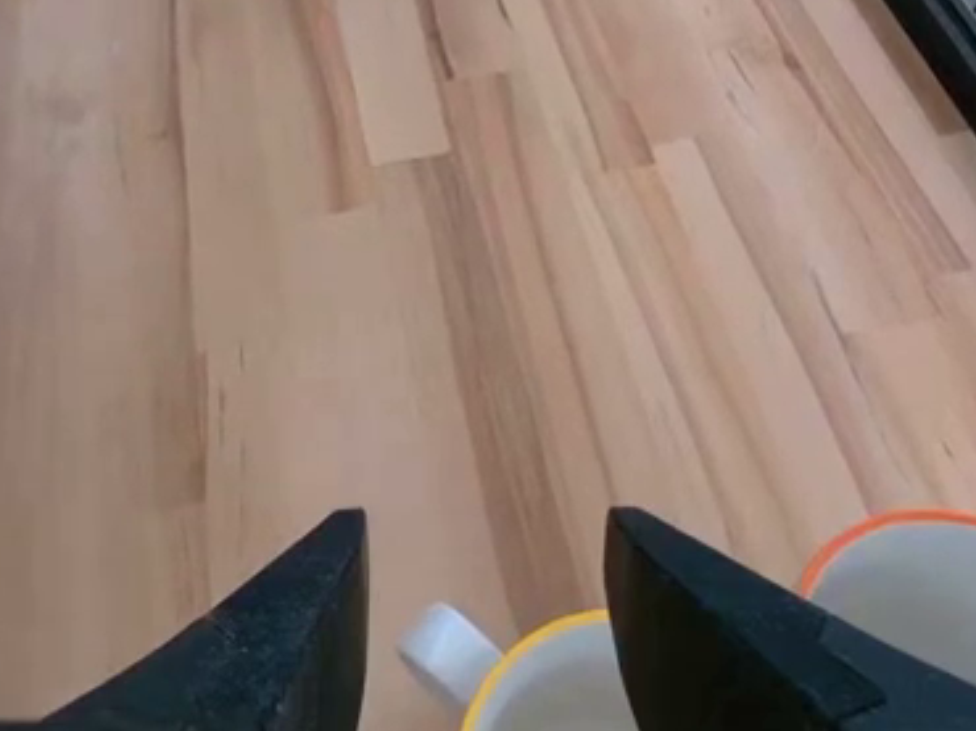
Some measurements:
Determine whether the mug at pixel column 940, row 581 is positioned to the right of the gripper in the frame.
Yes
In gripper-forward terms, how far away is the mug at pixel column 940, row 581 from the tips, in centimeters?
10.4 cm ahead.
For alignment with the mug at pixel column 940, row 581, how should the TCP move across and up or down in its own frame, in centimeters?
It's 13.3 cm to the right and 7.5 cm down in the gripper's frame.
